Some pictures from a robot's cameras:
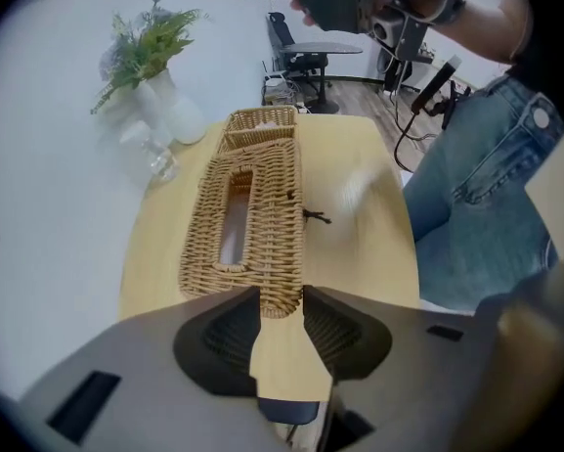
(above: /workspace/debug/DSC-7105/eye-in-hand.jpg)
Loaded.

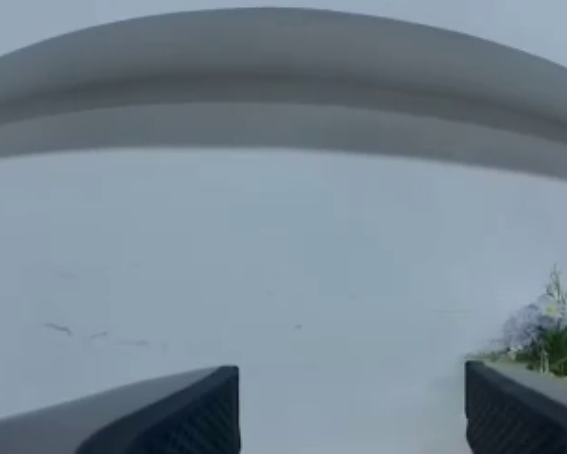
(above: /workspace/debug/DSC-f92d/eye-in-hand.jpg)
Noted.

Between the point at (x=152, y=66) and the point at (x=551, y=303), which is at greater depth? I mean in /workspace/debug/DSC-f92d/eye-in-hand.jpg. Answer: The point at (x=152, y=66) is the more distant one.
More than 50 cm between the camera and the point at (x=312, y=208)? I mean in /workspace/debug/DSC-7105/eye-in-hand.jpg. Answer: No.
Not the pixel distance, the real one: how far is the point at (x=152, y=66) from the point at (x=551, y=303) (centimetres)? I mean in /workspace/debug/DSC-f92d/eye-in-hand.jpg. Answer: About 76.5 cm apart.
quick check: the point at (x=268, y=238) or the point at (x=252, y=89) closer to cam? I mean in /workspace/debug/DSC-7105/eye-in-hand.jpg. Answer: The point at (x=268, y=238), by the look of it.
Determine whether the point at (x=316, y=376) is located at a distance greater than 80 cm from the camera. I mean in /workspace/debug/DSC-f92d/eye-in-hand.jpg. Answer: No.
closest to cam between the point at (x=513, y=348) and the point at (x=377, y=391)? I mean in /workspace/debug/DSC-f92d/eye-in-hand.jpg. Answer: The point at (x=513, y=348) is nearer the lens.
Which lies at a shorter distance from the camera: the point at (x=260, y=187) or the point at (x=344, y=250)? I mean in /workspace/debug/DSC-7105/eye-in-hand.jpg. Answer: The closer one is the point at (x=260, y=187).
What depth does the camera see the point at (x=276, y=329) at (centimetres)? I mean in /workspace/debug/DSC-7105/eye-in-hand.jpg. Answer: It's roughly 19.2 cm from the lens.
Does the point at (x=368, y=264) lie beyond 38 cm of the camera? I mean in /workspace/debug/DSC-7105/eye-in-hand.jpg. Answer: No.
